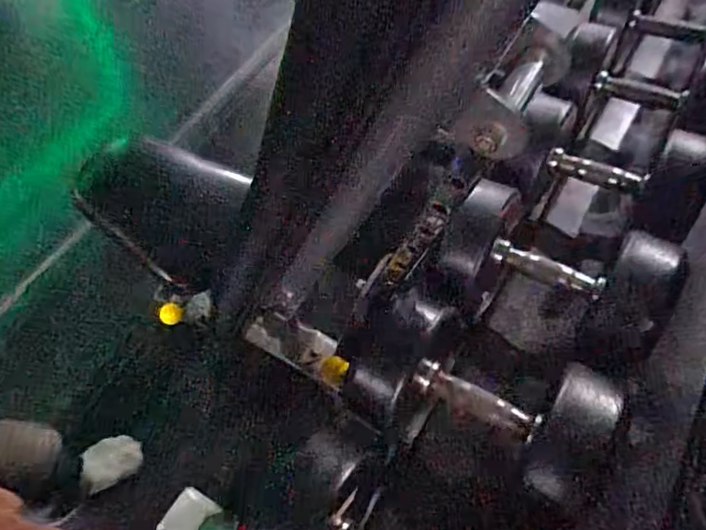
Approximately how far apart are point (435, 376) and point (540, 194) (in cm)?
43.2

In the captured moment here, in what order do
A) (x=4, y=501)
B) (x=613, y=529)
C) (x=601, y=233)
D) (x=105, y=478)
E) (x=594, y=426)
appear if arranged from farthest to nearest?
1. (x=105, y=478)
2. (x=601, y=233)
3. (x=594, y=426)
4. (x=613, y=529)
5. (x=4, y=501)

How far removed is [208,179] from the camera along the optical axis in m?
0.783

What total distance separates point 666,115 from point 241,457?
112.2cm

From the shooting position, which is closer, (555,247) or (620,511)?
(620,511)

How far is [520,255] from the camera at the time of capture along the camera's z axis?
2.465 feet

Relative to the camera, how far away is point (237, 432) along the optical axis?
1.232 metres

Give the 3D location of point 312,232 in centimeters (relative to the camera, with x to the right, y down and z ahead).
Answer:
(-6.0, -4.8, 77.7)

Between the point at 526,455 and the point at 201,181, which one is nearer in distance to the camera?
the point at 526,455

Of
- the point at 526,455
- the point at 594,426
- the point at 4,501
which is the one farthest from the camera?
the point at 526,455

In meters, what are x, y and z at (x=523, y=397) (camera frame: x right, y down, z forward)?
(0.230, 0.178, 0.715)

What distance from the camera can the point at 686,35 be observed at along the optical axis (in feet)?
3.581

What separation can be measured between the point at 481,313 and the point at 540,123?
0.320 m

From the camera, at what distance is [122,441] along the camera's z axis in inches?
47.10

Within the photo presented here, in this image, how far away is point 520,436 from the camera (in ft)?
2.040

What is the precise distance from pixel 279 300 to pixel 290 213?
0.165 m

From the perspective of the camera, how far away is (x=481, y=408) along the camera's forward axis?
25.25 inches

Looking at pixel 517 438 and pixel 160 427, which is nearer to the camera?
pixel 517 438

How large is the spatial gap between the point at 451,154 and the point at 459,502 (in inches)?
16.58

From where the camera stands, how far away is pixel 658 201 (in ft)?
2.766

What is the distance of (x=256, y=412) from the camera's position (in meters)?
1.243

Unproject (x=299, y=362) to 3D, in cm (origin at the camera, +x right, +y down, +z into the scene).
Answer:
(-12.5, 22.6, 123.3)

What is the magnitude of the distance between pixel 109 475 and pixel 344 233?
82.7 cm
